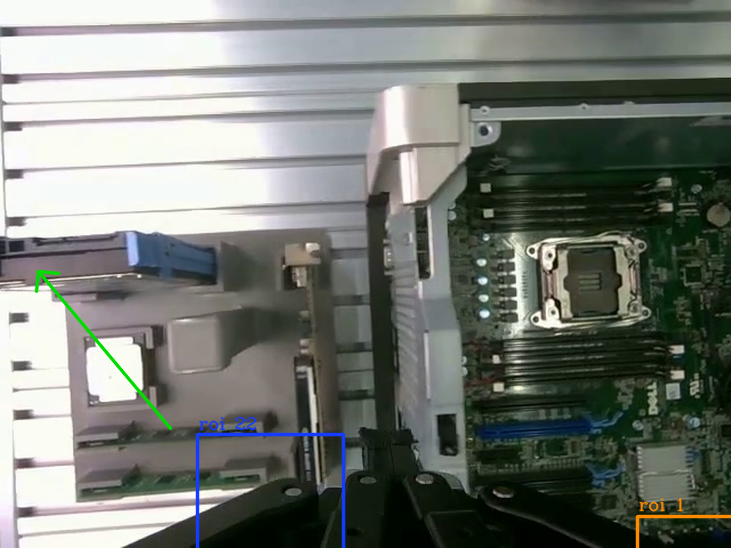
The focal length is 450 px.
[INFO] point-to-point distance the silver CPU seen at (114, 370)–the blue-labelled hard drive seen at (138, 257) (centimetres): 18.4
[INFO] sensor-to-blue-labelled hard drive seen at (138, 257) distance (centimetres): 21.1
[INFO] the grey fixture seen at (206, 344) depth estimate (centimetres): 23.2
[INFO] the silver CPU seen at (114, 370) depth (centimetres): 34.9
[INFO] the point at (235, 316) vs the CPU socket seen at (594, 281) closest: point at (235, 316)
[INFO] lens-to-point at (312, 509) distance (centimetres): 10.0
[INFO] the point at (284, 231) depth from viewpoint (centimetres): 37.6
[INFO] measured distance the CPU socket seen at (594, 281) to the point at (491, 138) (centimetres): 20.8
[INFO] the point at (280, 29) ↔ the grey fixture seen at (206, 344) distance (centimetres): 29.4
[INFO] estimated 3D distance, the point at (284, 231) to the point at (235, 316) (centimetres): 10.4
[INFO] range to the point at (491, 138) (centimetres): 22.0
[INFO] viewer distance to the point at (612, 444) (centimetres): 36.8
